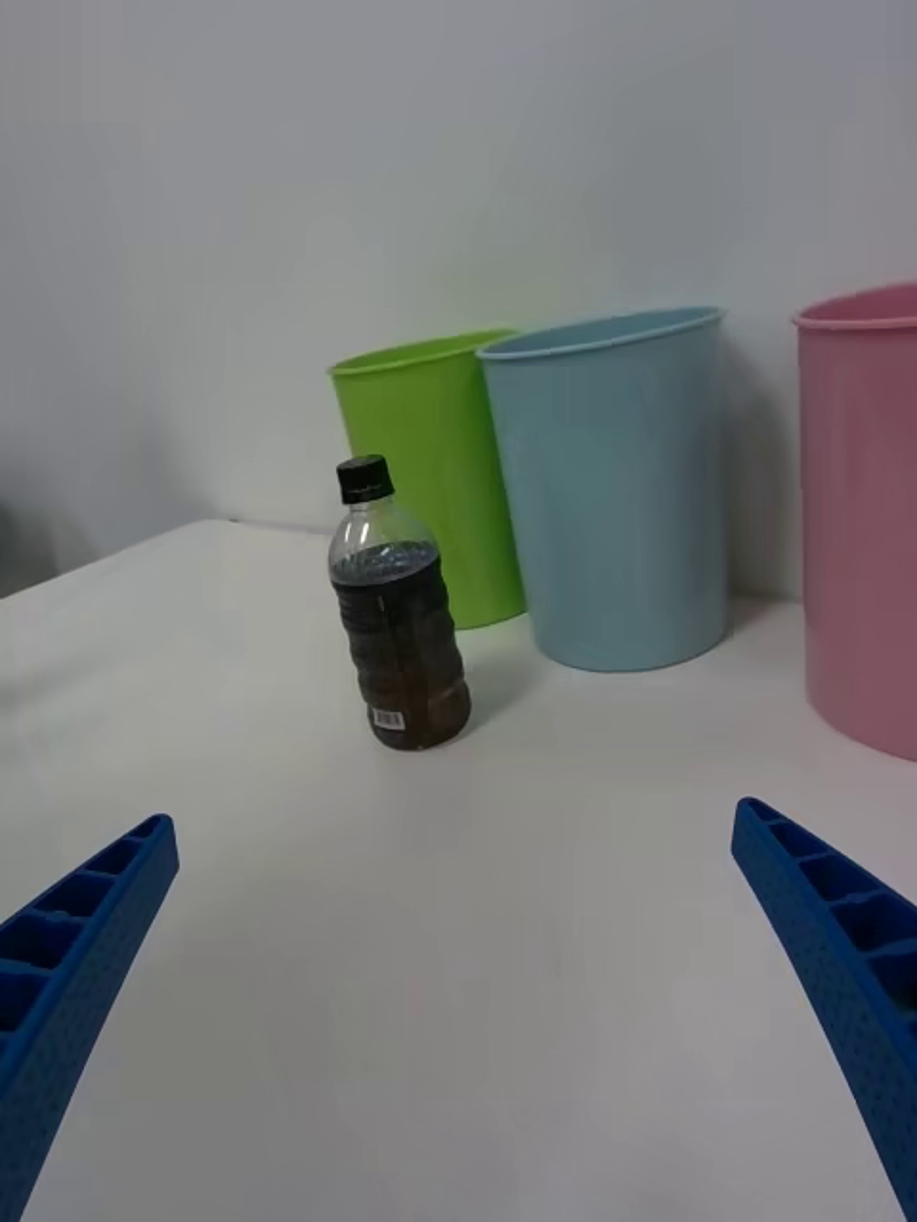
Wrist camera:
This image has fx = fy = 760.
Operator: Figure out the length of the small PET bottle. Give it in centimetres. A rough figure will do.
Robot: 18
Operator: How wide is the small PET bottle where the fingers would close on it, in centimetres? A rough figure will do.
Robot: 6
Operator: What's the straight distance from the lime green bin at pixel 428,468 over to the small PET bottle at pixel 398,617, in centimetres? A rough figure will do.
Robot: 17
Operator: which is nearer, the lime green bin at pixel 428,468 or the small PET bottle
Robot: small PET bottle
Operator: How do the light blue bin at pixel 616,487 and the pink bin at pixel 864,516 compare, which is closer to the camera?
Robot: pink bin
